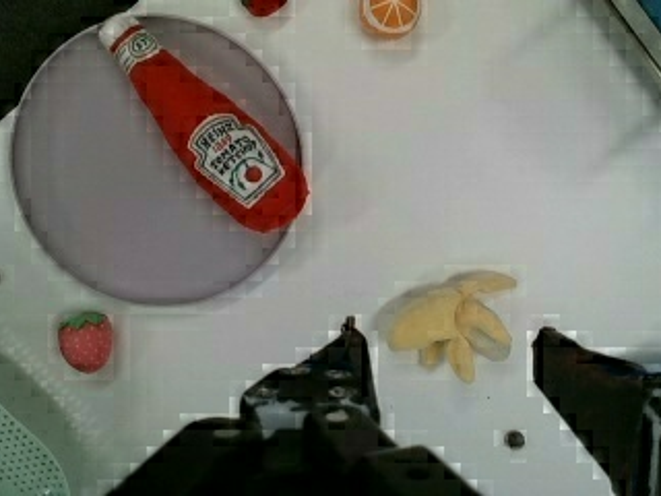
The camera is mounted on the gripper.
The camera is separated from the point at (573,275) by 585 mm.
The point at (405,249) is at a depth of 587 mm.
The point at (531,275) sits 585 mm from the camera.
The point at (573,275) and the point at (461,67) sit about 217 mm from each other.
